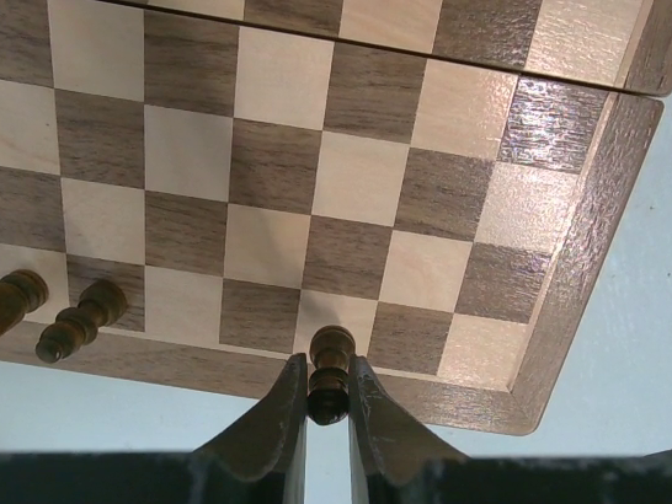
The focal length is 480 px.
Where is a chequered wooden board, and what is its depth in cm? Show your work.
Pixel: (272, 185)
Endpoints: (219, 390), (280, 32)
Size in pixels = sqrt((280 - 219)**2 + (390 - 32)**2) = 363 px
True size ~ 14.0 cm
Depth = focal length * true size / size in pixels = 480 * 14.0 / 363 = 18.5 cm
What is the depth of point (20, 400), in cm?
24.0
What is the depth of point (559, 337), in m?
0.193
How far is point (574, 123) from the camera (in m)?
0.161
